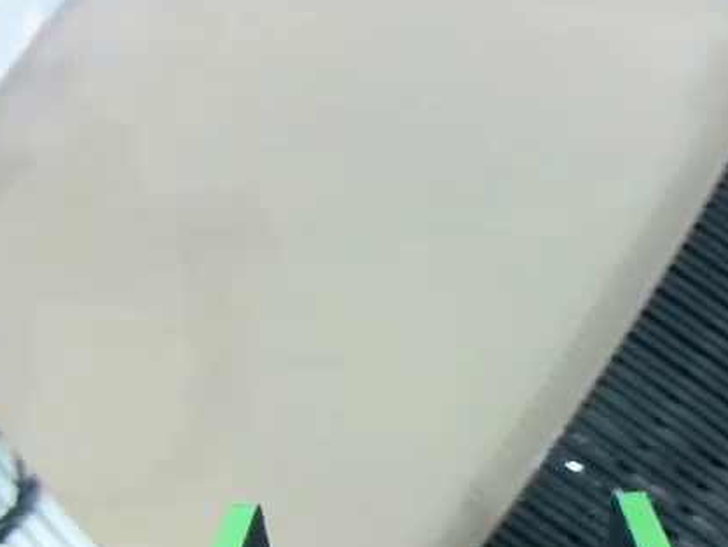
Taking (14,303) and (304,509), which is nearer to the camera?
(304,509)

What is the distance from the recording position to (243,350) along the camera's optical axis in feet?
1.277

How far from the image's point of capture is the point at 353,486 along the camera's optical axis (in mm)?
352

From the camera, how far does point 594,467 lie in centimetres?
30.6

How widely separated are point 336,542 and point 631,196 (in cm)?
27.1

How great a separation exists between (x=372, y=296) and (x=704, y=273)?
19.4 cm

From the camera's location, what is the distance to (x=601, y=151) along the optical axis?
0.366m

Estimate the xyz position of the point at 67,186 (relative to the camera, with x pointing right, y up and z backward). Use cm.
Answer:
(-23.4, 7.2, -45.8)

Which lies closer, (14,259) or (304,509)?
(304,509)

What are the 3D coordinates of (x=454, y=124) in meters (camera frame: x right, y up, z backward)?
(0.056, 0.095, -0.392)

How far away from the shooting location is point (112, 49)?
0.482 m

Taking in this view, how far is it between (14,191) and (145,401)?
0.742 feet

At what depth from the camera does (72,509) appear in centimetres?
39.7

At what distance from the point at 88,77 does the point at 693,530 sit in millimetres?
544

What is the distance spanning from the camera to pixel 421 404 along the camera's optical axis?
13.92 inches

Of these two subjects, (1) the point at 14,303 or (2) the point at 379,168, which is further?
(1) the point at 14,303

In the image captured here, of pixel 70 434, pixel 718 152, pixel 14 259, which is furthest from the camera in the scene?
pixel 14 259

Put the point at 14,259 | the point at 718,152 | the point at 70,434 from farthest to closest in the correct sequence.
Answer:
the point at 14,259 > the point at 70,434 > the point at 718,152

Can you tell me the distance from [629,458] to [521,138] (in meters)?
0.202

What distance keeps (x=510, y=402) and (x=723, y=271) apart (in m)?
0.143

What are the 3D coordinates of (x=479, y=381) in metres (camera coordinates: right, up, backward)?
(0.065, -0.061, -0.349)

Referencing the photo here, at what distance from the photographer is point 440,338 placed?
14.19 inches

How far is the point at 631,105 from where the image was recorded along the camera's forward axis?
369 millimetres
